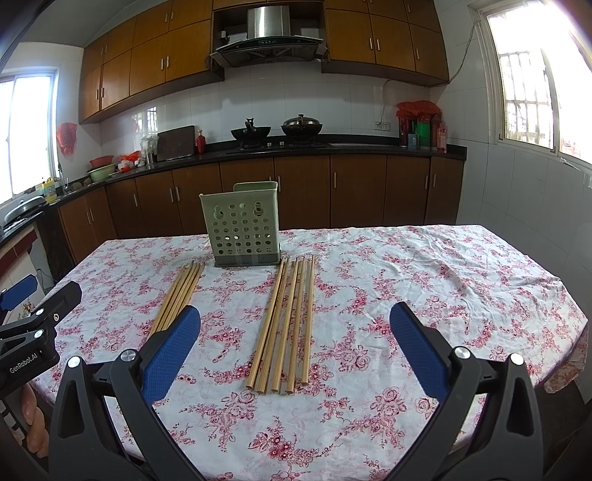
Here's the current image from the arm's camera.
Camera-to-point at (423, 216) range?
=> 1.608 m
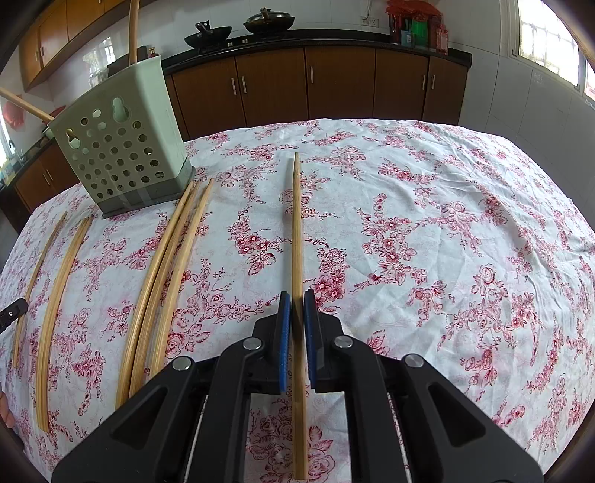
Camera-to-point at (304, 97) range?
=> 1.125 m
